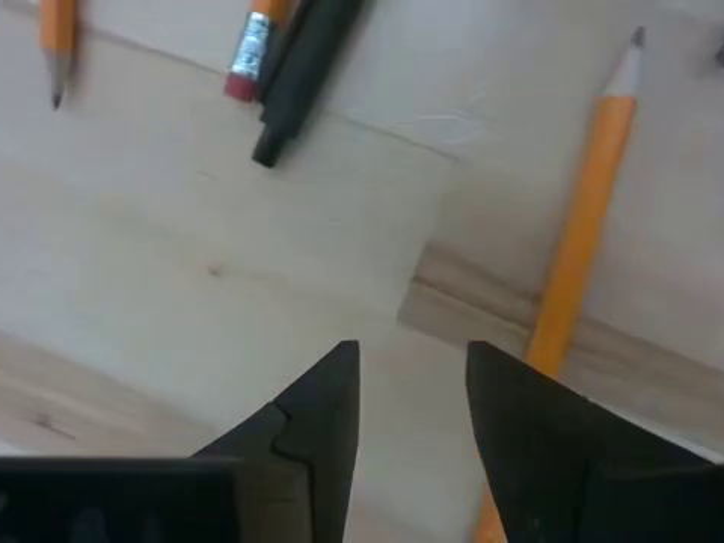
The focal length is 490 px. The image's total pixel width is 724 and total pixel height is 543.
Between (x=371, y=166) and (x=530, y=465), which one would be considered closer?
(x=530, y=465)

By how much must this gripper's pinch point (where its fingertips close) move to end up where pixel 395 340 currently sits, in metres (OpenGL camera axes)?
(-0.003, 0.001, -0.018)

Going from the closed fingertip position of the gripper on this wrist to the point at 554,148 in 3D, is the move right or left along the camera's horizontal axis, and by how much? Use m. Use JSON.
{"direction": "right", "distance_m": 0.032}

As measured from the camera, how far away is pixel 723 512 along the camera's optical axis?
39 millimetres

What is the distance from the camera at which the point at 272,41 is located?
117 mm

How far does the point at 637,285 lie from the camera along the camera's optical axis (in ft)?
0.372

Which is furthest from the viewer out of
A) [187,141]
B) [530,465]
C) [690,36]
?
[187,141]

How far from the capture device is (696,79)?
104 mm

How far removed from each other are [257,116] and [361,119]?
0.027m

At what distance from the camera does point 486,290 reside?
0.120 metres

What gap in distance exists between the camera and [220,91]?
0.124m

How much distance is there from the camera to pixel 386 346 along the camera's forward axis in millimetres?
128

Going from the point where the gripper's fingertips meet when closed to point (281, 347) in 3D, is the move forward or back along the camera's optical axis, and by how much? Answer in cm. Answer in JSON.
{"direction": "forward", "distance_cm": 2.5}

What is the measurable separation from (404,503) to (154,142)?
0.391ft

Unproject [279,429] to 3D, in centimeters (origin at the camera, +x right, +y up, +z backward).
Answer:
(-1.1, -2.1, -6.5)

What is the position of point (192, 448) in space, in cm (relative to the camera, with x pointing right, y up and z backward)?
(-5.0, -5.3, -14.5)

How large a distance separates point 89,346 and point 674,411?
16.0 centimetres

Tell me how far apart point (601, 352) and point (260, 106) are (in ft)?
0.340

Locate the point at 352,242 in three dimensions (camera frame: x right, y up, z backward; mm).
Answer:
(-2, 7, -125)

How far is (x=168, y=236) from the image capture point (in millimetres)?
134

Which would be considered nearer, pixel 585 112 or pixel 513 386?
pixel 513 386

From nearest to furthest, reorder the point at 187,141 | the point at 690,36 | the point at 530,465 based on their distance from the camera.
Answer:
the point at 530,465 < the point at 690,36 < the point at 187,141

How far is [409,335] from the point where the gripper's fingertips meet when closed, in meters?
0.017

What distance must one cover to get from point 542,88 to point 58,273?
0.141 metres

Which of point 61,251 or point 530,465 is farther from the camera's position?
point 61,251

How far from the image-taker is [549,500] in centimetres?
6.7
